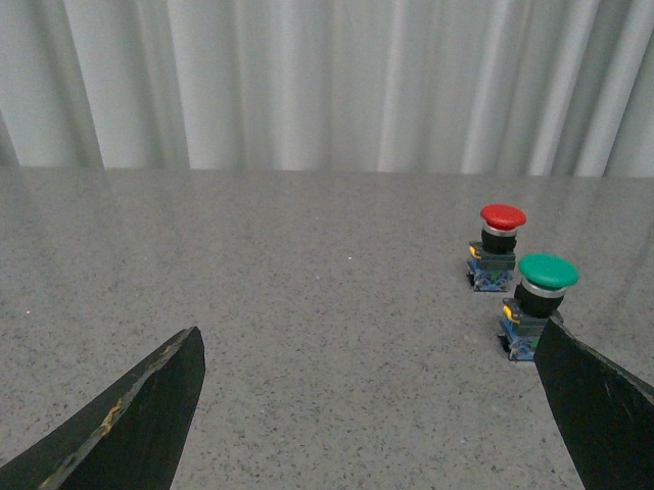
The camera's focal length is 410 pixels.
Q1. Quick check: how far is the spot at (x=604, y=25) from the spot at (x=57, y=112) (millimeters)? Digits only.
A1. 854

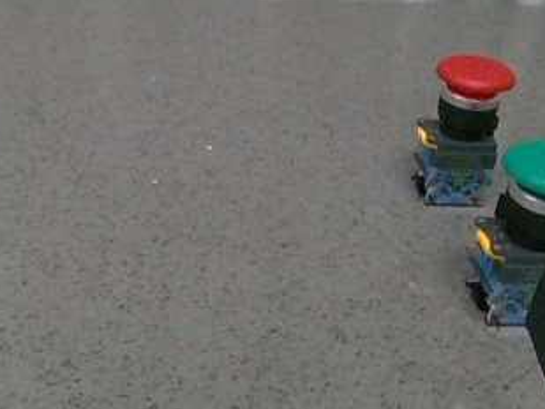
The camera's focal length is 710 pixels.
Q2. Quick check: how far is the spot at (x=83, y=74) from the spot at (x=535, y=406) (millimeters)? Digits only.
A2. 360

